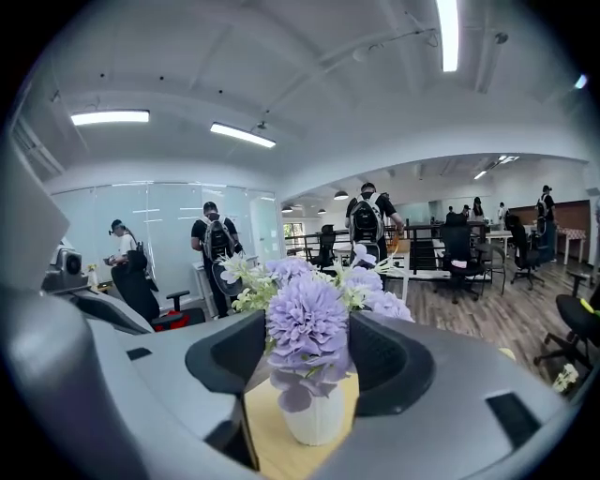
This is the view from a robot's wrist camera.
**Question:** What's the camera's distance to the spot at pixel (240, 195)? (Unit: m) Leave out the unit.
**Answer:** 3.41

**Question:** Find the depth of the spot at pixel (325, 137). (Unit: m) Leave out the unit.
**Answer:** 3.17

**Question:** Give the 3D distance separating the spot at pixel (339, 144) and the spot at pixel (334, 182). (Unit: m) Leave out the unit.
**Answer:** 0.95

